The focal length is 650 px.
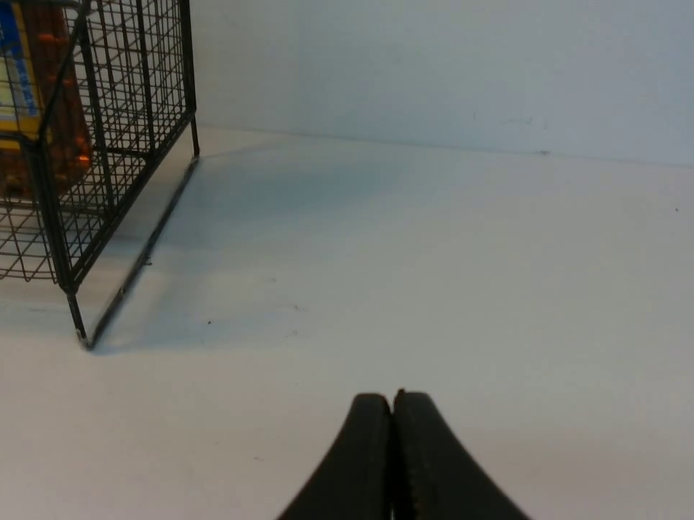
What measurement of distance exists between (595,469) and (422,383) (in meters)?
0.10

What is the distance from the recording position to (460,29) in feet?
1.82

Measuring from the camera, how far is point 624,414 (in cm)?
34.1

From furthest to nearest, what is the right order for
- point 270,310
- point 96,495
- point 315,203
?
1. point 315,203
2. point 270,310
3. point 96,495

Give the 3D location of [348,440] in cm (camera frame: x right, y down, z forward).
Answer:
(0.0, 2.6, 9.5)

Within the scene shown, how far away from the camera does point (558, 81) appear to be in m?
0.57

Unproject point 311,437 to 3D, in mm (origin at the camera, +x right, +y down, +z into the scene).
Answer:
(-17, 86, 315)

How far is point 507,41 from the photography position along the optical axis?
0.56 m

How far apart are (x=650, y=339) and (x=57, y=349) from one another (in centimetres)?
34.3

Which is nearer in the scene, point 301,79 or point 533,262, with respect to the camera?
point 533,262

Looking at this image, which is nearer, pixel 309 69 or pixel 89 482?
pixel 89 482

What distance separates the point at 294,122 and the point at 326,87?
4.6 centimetres

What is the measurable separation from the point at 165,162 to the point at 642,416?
40.6 cm

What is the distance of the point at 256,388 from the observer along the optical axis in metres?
0.34

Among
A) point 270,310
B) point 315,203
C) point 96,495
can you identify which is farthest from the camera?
point 315,203

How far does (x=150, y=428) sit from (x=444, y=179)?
343 mm

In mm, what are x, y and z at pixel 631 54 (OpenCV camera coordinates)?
(242, -175, 556)

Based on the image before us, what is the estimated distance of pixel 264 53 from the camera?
22.80 inches

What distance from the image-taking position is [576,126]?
597 mm

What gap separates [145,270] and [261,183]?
146 mm

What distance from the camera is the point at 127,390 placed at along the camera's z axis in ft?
1.10

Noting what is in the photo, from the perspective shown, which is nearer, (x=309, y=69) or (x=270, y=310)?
(x=270, y=310)

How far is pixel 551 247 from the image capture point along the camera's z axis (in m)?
0.48
